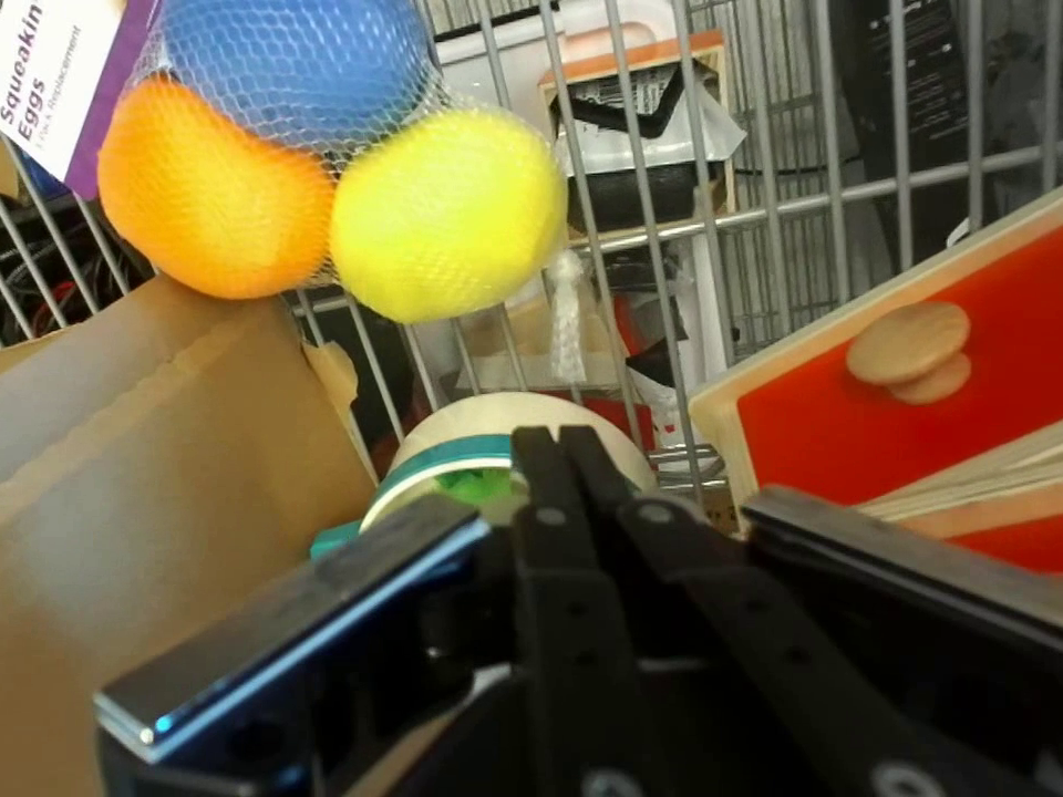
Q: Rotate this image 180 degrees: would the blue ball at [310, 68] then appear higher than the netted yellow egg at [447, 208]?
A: No
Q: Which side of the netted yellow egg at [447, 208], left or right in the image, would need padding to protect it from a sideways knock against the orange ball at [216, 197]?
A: Left
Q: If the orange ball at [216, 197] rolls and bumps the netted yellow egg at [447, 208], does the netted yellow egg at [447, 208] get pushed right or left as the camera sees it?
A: Right
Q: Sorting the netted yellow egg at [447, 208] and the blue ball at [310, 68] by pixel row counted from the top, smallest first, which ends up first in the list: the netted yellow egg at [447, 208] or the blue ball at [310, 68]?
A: The blue ball
